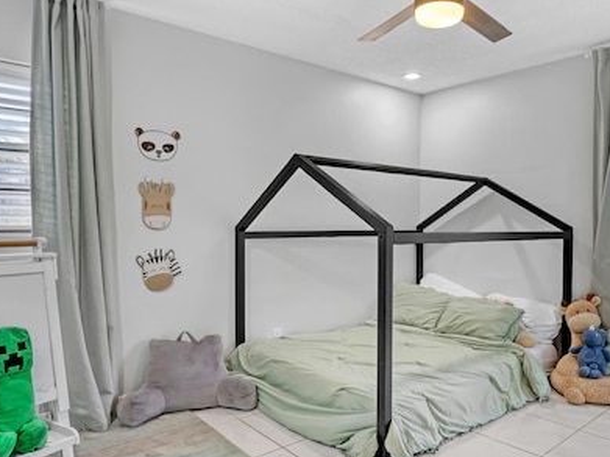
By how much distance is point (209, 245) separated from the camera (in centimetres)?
321

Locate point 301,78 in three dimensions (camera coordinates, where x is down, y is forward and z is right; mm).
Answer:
(-1167, 3686, -16)

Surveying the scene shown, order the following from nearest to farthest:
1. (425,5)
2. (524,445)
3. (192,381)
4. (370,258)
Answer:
(425,5) → (524,445) → (192,381) → (370,258)

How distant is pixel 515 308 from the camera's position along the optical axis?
3226 millimetres

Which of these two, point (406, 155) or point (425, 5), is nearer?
point (425, 5)

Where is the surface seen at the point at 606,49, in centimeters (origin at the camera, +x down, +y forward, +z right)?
(-123, 314, 207)

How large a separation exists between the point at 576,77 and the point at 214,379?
10.9 feet

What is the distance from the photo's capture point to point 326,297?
3.84 m

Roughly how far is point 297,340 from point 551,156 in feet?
7.83

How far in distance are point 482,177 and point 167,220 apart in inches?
102

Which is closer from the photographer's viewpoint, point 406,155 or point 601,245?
point 601,245

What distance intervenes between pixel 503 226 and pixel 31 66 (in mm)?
3433

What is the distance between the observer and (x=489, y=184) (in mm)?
3625

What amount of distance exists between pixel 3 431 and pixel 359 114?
10.7 feet

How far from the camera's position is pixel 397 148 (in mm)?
4381

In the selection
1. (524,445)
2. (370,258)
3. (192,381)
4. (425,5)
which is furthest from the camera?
(370,258)

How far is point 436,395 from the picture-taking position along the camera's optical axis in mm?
2455

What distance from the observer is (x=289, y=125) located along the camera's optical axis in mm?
3629

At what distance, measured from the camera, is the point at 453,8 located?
184 cm

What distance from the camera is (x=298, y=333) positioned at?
366cm

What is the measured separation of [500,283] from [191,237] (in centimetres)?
250

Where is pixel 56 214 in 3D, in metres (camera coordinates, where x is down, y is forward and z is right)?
(-0.07, 2.51, -1.28)

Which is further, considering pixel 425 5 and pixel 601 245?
pixel 601 245
